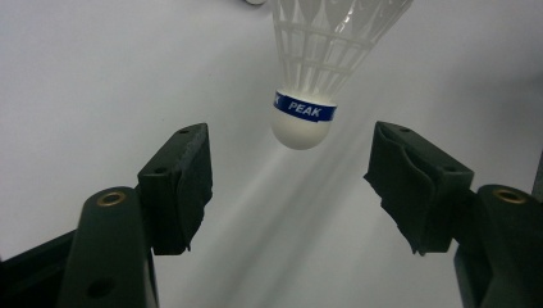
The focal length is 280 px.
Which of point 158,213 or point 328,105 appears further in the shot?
point 328,105

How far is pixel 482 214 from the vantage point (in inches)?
2.54

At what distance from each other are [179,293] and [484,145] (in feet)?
0.749

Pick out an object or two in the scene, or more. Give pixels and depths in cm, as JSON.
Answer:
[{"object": "white feathered shuttlecock", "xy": [314, 60], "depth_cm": 9.5}]

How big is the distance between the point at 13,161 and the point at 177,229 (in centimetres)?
14.8

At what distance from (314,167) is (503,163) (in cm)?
14.3

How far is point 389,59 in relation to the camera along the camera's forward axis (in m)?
0.229

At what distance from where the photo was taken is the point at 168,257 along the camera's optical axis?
14.8 centimetres

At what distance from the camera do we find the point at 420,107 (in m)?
0.212

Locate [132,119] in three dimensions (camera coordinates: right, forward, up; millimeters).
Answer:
(-89, 177, 22)

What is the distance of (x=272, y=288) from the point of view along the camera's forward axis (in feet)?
0.487

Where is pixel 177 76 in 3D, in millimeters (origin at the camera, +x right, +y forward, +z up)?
(-66, 195, 55)

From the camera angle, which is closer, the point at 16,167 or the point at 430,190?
the point at 430,190

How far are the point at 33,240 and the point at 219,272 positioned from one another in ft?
0.319

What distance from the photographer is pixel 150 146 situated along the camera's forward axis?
172 mm

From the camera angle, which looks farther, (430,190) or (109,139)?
(109,139)

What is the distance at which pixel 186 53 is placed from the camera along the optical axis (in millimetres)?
204

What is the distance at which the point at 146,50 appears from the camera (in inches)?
7.90
